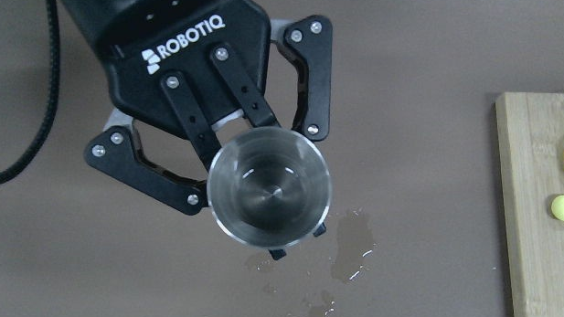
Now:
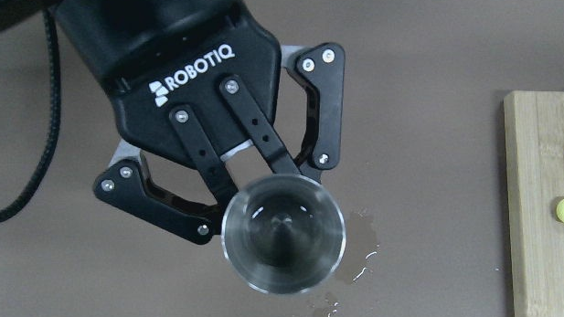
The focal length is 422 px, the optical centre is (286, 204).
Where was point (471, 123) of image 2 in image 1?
[464, 125]
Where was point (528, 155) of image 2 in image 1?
[522, 154]
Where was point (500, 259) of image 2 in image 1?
[497, 258]
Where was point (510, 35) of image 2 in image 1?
[500, 41]
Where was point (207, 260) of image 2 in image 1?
[203, 259]
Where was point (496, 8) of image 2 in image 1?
[486, 16]
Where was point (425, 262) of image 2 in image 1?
[422, 261]
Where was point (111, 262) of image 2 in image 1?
[107, 260]
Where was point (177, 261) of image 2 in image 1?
[173, 259]
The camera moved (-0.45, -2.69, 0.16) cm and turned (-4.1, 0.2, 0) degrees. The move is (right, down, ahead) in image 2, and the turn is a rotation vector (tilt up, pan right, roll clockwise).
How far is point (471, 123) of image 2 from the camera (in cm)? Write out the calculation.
In image 1: (464, 125)
Lens distortion: small
With the camera's turn undone = (464, 125) rotated by (4.1, -0.2, 0) degrees = (465, 93)
Shift in y = 93 − 123 = -30 px
Pixels from centre = 93 − 204 = -111 px
Depth = (focal length × move down − pixels from centre × move ahead) / shift = (422 × (-2.69) − (-111) × 0.16) / (-30) = (-1135.18 − (-17.76)) / (-30) = -1117.42 / (-30) = 37.2 cm
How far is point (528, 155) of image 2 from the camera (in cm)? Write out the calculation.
In image 1: (522, 154)
Lens distortion: small
With the camera's turn undone = (522, 154) rotated by (4.1, -0.2, 0) degrees = (523, 123)
Shift in y = 123 − 155 = -32 px
Pixels from centre = 123 − 204 = -81 px
Depth = (focal length × move down − pixels from centre × move ahead) / shift = (422 × (-2.69) − (-81) × 0.16) / (-32) = (-1135.18 − (-12.96)) / (-32) = -1122.22 / (-32) = 35.1 cm
